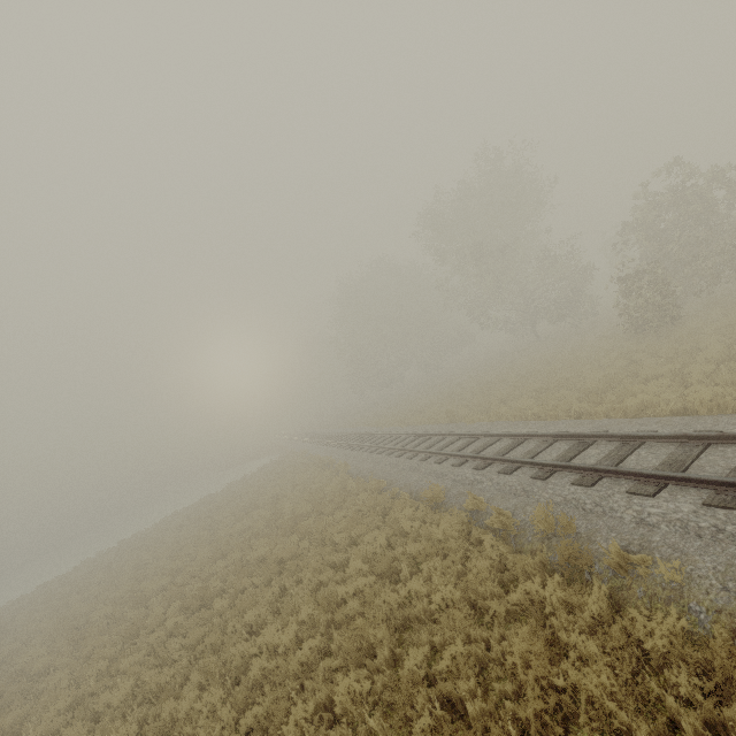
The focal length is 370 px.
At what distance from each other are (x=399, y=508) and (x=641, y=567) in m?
6.99

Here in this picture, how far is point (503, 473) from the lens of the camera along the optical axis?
1012 centimetres

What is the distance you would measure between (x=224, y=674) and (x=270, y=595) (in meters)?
2.05

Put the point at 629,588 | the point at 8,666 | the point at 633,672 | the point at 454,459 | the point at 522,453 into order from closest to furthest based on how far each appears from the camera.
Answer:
the point at 633,672 < the point at 629,588 < the point at 522,453 < the point at 454,459 < the point at 8,666

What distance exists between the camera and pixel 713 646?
385 cm

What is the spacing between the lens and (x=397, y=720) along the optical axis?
210 inches

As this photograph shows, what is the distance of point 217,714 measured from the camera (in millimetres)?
6766

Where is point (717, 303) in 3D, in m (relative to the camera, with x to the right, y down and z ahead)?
(16.82, -3.13, 17.73)

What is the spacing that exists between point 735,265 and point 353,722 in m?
24.3

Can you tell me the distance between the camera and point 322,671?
6.72 meters

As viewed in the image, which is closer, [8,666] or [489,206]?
[8,666]

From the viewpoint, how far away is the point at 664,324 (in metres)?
17.6

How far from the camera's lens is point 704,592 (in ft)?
15.4

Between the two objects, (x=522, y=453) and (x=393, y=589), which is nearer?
(x=393, y=589)

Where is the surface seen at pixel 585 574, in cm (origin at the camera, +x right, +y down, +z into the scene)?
(360, 341, 608)

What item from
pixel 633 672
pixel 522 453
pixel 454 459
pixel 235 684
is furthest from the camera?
pixel 454 459

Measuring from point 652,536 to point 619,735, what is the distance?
285cm

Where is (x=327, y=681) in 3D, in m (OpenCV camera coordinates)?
(-0.74, 5.66, 6.65)

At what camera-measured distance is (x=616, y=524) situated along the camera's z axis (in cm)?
647

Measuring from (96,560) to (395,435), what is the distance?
27494mm

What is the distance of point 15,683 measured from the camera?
12359 millimetres

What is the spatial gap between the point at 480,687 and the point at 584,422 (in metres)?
8.49

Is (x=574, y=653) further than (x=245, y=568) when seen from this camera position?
No
